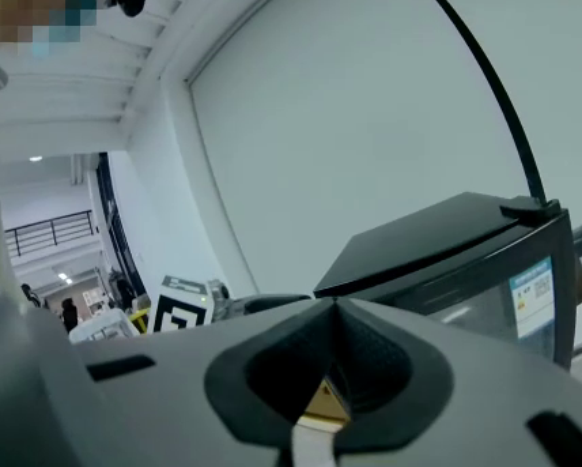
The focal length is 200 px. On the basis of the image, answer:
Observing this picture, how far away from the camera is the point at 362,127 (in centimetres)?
82.4

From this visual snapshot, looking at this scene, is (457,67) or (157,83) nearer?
(457,67)

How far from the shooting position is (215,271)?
145.4cm

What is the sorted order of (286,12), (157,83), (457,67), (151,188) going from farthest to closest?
(151,188) > (157,83) > (286,12) > (457,67)

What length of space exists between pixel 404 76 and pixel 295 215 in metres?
0.912

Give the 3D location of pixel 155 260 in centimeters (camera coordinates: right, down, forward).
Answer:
(-151.7, 33.6, 221.5)

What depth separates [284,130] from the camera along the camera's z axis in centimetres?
105.7

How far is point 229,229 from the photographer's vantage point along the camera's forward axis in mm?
1510

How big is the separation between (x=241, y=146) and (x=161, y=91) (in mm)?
987

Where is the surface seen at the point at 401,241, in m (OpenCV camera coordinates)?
(0.211, 0.021, 0.359)

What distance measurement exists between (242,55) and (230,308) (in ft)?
4.942

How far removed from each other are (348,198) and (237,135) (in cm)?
84.9

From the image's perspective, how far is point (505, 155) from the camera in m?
0.519

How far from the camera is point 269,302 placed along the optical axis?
10.99 inches

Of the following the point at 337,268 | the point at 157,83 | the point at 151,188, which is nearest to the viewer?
the point at 337,268

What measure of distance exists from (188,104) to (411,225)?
6.008ft

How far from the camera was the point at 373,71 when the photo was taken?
70.6 cm

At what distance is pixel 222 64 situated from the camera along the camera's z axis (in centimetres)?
118.2

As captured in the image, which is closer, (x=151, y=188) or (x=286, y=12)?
(x=286, y=12)

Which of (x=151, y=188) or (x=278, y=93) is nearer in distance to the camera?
(x=278, y=93)

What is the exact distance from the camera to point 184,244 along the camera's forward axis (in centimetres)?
163.5

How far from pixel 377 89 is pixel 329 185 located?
0.529 meters

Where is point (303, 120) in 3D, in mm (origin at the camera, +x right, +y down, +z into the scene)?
(51, -589, 976)
